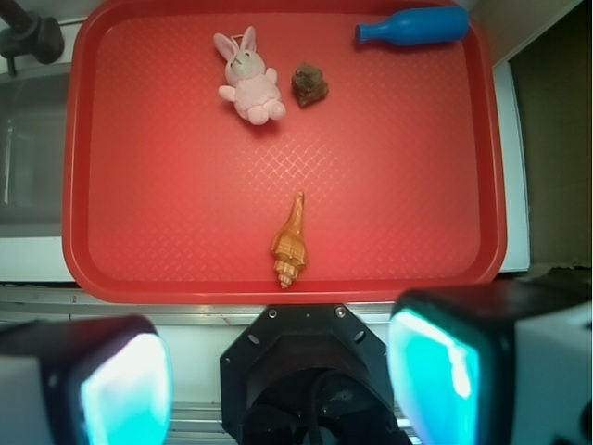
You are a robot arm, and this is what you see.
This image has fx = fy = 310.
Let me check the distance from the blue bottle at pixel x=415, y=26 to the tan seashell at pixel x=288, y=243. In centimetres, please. Roughly 23.9 centimetres
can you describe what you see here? a red tray holds a pink bunny figure, a small lumpy brown object, a blue bottle and an orange-tan spiral shell. the gripper's two fingers are at the bottom corners, glowing bluish, with a black mount between them. part of a grey basin-like area shows on the left.
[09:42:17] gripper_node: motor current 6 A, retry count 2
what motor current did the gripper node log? it logged a motor current of 6 A.
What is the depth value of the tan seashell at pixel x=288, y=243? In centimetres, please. Roughly 26.3 centimetres
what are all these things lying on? they're lying on a red tray with a textured surface and rounded corners.
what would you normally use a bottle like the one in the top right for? it's normally used for holding liquids.
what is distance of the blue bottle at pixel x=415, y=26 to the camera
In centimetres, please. Roughly 27.6 centimetres
